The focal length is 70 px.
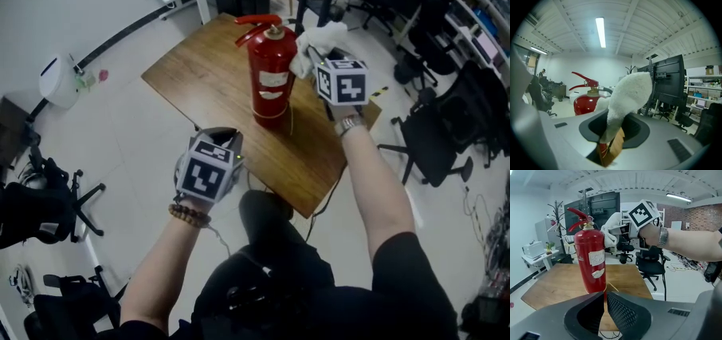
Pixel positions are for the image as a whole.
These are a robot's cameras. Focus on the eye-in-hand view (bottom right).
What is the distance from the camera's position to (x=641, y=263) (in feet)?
4.46

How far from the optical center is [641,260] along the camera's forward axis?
1487mm

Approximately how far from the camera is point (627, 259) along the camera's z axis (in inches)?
92.38

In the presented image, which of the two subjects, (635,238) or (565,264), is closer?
(635,238)

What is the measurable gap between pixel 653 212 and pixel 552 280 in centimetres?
81.4

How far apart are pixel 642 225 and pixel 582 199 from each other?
137.8 centimetres

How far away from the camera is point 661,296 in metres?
1.14

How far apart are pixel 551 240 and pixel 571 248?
1092 mm

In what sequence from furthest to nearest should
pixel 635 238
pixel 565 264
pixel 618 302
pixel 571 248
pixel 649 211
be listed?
pixel 571 248 → pixel 565 264 → pixel 635 238 → pixel 649 211 → pixel 618 302

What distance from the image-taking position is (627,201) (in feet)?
9.95

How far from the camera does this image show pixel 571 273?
0.57 meters

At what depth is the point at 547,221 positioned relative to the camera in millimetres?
1079

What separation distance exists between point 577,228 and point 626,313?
1450 mm

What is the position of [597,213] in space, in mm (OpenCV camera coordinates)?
(-263, -636, 937)

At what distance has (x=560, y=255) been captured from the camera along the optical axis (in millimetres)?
1511

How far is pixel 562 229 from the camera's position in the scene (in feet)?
3.65

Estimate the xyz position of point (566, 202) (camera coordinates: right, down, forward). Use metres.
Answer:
(-1.802, -1.996, 1.821)

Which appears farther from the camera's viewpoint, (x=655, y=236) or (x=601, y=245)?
(x=601, y=245)

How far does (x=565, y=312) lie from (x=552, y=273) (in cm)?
79.1

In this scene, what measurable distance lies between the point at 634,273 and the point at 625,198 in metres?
3.75

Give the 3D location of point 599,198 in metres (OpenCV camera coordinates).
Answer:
(-0.239, -0.919, 0.924)

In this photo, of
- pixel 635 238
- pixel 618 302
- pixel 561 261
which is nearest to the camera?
pixel 618 302

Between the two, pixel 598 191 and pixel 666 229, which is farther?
pixel 598 191
